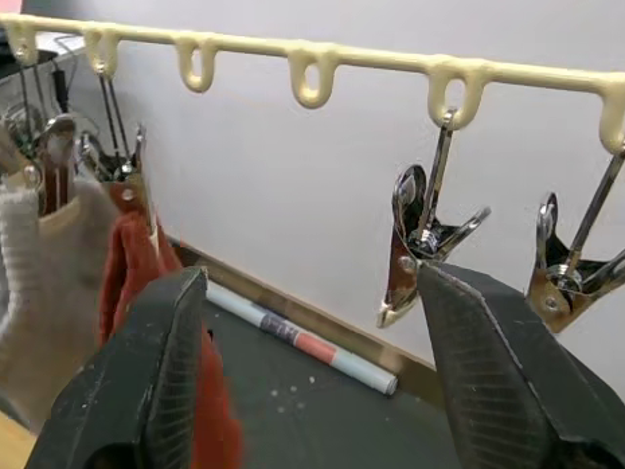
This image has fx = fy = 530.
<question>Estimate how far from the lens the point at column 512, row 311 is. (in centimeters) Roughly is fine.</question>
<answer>8 cm</answer>
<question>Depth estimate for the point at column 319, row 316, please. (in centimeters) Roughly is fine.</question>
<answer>128 cm</answer>
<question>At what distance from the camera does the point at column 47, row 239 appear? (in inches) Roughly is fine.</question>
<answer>8 in</answer>
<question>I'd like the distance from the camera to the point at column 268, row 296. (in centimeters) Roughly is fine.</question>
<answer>134 cm</answer>
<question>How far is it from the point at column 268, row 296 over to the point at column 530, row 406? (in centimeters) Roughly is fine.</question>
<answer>129 cm</answer>
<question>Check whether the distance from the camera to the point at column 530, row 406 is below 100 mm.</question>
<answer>Yep</answer>
